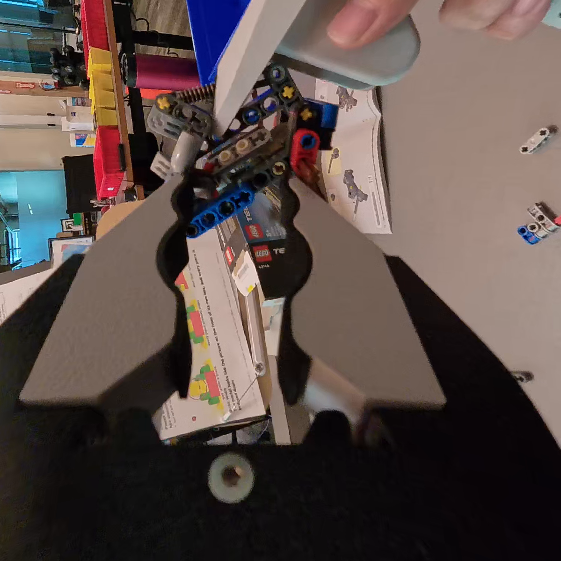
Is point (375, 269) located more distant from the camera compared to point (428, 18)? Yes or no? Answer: no
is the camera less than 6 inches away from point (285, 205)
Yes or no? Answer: yes
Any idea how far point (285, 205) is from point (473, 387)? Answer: 2.8 inches
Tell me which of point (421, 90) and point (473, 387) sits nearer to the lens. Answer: point (473, 387)
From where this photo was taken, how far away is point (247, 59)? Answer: 4.6 inches
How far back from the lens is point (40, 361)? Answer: 2.7 inches
